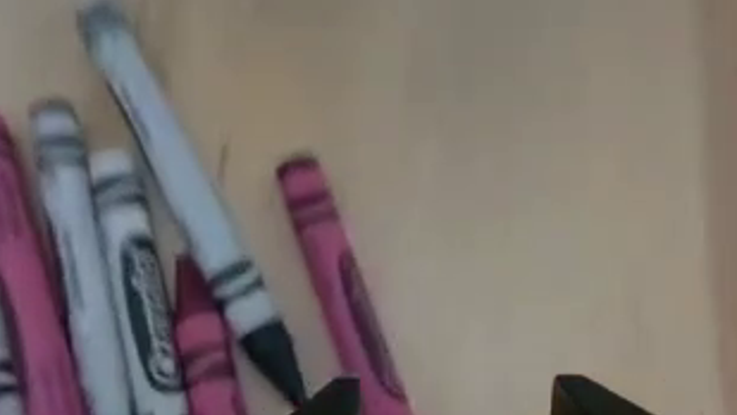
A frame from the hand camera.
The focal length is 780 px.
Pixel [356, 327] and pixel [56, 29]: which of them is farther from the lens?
pixel [56, 29]

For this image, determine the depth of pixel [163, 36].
around 16.2cm

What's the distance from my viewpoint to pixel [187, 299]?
around 13.1cm

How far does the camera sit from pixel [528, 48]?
around 16.7cm

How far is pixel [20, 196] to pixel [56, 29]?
around 4.1cm

